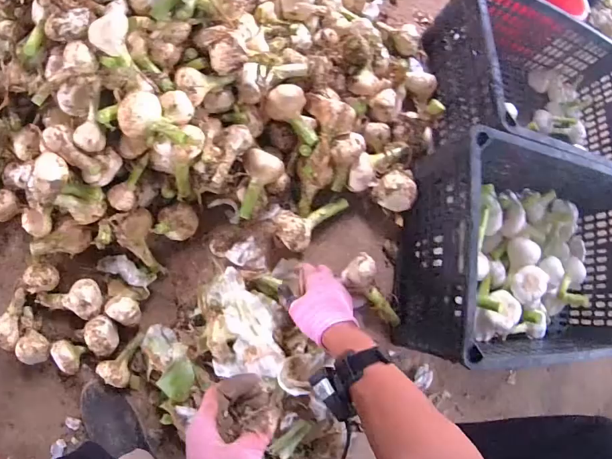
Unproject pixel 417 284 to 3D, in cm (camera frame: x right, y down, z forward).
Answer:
(17.2, 8.3, 61.6)

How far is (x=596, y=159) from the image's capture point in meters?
0.549

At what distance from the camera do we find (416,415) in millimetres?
340

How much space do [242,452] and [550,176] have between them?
61.6 cm

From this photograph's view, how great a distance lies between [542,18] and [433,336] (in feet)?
2.047

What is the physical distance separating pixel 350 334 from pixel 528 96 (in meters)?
0.677

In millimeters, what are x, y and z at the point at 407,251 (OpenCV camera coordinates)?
(166, 36, 656)

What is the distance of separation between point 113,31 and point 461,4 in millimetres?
563

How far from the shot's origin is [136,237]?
550mm

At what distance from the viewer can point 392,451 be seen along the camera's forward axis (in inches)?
13.41

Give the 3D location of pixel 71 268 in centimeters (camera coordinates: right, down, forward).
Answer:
(-36.3, 6.4, 56.6)

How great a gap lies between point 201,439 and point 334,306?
0.754 feet

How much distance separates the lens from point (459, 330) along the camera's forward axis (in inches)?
18.41

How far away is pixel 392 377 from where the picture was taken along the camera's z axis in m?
0.392

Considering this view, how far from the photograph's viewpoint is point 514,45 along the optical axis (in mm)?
714

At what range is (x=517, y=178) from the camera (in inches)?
25.69

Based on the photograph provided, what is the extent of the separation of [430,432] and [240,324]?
12.13 inches

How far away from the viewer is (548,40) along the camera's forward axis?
2.220 feet
